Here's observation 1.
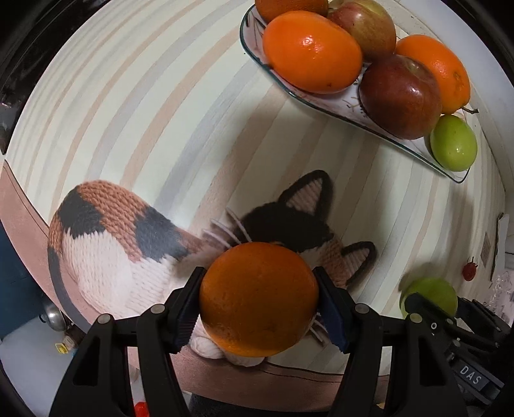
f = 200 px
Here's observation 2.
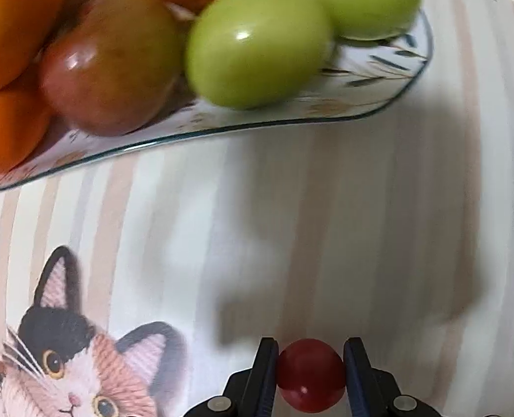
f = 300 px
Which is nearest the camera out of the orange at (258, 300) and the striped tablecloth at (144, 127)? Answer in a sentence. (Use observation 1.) The orange is closest.
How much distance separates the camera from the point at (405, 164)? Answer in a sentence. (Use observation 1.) It's roughly 13.5 cm from the lens.
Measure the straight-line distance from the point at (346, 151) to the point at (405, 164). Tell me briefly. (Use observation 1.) Roughly 6.6 cm.
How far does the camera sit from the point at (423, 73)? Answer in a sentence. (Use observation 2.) It's about 13.7 cm away.
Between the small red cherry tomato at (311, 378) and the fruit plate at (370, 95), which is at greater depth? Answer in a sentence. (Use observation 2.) The fruit plate sits farther back.
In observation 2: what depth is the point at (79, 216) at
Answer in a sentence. It's 12.7 cm away.
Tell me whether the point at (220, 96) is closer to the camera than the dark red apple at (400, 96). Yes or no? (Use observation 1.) No
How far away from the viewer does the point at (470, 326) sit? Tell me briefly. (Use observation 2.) Roughly 11.3 cm.
